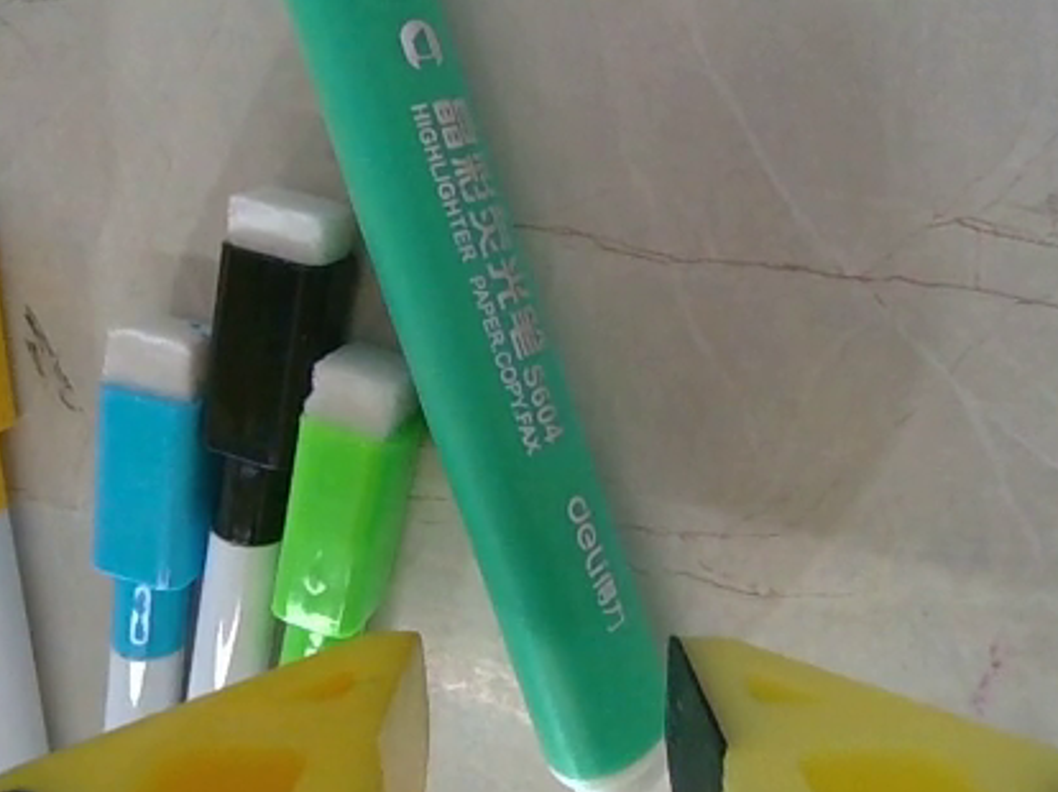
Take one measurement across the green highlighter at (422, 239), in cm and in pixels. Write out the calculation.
Real size ≈ 1.5 cm
Edge pixels: (371, 257), (509, 210)
Size in pixels = √((509 − 371)² + (257 − 210)²) = 146 px
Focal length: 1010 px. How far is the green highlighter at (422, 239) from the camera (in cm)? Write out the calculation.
Depth = focal length × real size ÷ size in pixels = 1010 × 1.5 ÷ 146 = 10.4 cm
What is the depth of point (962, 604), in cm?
10.6
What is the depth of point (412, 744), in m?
0.084
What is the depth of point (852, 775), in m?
0.069
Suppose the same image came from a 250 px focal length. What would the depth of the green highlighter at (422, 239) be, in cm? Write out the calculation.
Depth = focal length × real size ÷ size in pixels = 250 × 1.5 ÷ 146 = 2.6 cm
